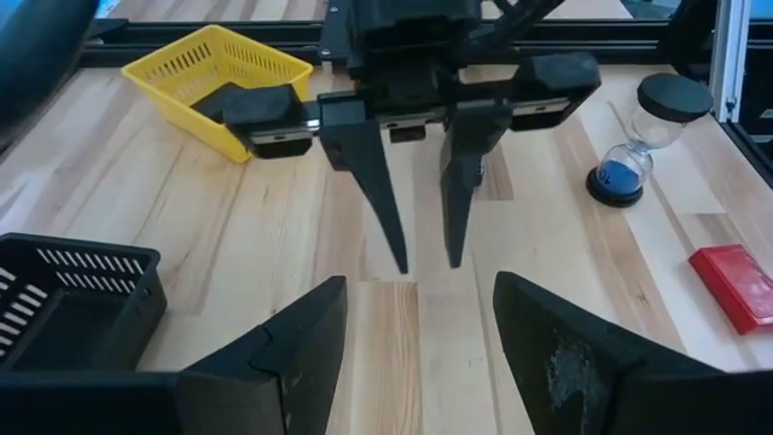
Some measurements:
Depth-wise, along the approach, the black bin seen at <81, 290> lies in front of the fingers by 6 inches.
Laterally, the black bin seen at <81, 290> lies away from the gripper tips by 9 inches to the left.
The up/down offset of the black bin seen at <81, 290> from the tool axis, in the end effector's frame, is 3 inches down.
